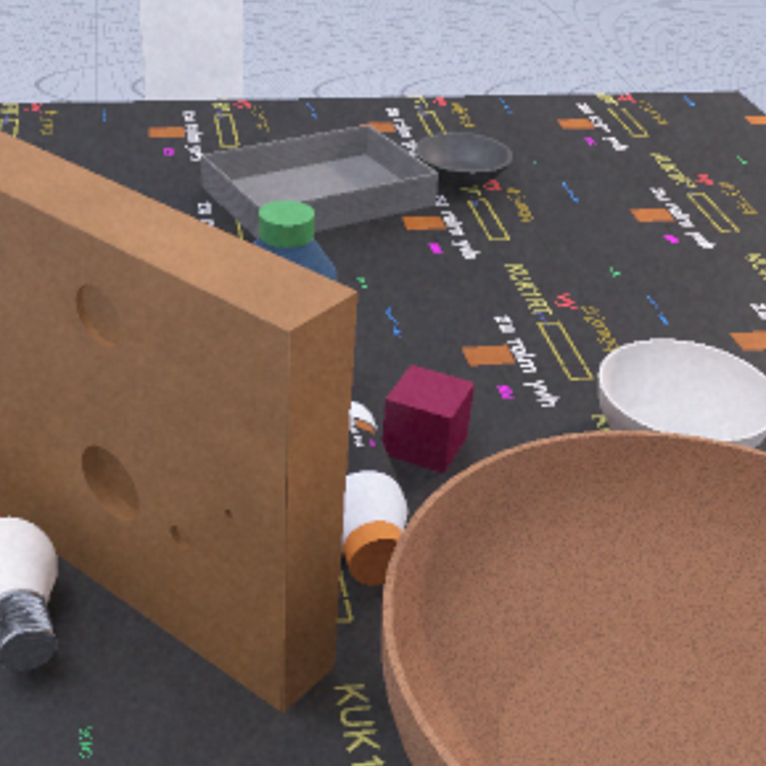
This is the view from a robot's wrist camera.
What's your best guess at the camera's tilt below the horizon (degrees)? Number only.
34
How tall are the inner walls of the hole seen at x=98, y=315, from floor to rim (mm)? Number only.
3
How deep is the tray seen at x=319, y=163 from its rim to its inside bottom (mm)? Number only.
25
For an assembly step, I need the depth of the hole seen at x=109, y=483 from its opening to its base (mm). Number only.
9
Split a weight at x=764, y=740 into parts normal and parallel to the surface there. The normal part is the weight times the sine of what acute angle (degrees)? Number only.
90
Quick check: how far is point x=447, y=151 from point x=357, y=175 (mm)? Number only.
84
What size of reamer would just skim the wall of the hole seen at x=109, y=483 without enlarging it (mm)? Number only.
37
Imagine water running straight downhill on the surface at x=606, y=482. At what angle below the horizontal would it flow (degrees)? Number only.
78
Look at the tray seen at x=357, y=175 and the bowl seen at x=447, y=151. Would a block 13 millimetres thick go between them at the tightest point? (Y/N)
N
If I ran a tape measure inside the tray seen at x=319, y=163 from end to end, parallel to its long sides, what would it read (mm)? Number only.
150
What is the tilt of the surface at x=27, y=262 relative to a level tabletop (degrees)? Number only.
90
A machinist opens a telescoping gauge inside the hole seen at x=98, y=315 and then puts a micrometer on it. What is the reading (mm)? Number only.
26
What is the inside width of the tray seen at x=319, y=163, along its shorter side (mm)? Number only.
102
